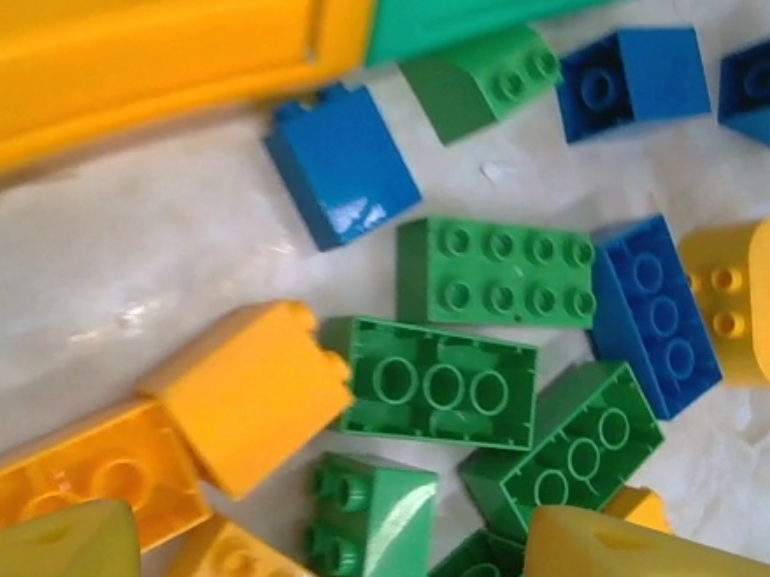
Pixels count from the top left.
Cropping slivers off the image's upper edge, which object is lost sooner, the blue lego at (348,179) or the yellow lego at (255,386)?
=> the blue lego
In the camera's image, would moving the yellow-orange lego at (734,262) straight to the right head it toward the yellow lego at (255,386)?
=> no
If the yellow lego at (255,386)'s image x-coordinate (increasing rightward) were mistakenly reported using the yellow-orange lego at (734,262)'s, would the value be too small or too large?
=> too large
